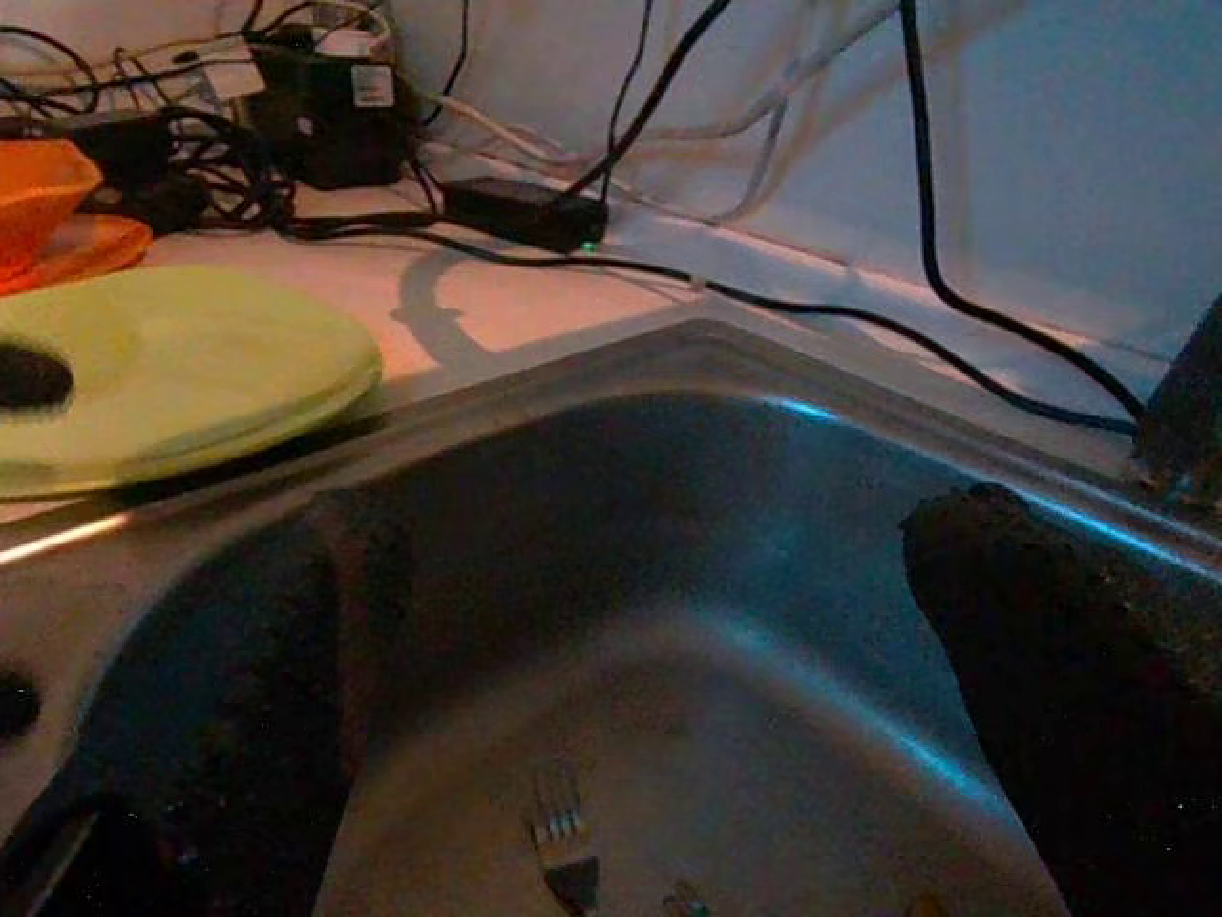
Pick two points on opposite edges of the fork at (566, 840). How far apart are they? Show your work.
Physical size: about 2.7 cm
Edge pixels: (536, 849), (589, 835)
Apparent size = sqrt((589 - 536)^2 + (849 - 835)^2) = 55 px
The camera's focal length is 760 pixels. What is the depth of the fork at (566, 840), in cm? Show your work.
Distance = focal length * physical size / apparent size = 760 * 2.7 / 55 = 37.3 cm
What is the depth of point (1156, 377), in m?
0.371
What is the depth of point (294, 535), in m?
0.082
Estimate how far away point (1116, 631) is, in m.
0.069
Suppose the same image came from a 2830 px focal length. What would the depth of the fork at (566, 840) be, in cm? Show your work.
Distance = focal length * physical size / apparent size = 2830 * 2.7 / 55 = 138.9 cm
